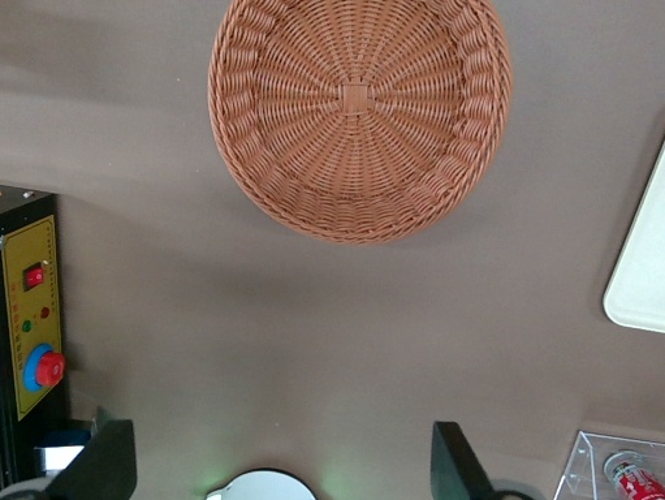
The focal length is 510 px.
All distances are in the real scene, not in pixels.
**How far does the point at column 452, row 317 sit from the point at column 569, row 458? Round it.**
27 cm

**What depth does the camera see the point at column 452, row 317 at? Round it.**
62 cm

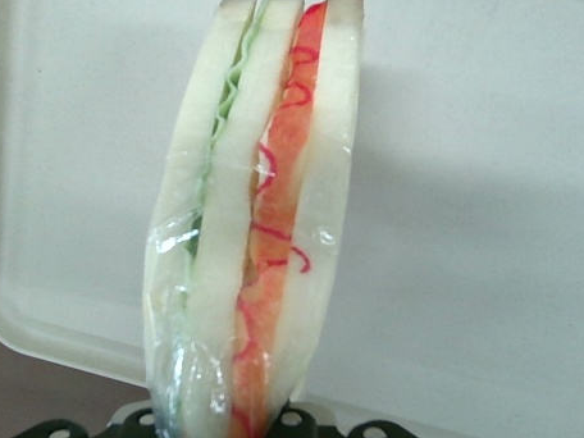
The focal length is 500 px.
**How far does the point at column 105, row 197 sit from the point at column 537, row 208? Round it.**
22 cm

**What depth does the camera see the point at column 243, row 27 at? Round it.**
14 cm

